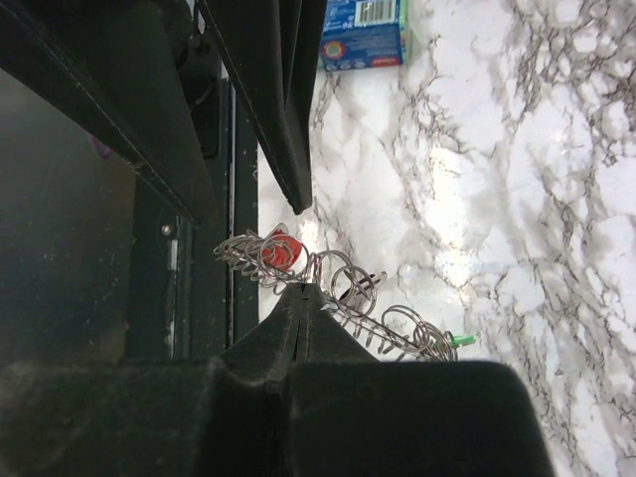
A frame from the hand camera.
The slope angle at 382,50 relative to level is 90°.
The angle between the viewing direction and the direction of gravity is 20°.
